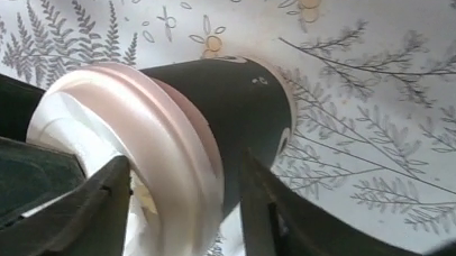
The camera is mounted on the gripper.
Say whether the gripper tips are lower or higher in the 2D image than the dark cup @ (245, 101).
The gripper tips are lower in the 2D image.
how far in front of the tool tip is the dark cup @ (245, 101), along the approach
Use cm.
About 4.1 cm.
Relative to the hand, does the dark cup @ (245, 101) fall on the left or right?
From what I can see, right.
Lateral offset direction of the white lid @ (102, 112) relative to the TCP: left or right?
For the white lid @ (102, 112), it's left.
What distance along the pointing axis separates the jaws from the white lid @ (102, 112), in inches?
The white lid @ (102, 112): 0.4 in.
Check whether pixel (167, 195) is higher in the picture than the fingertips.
No.
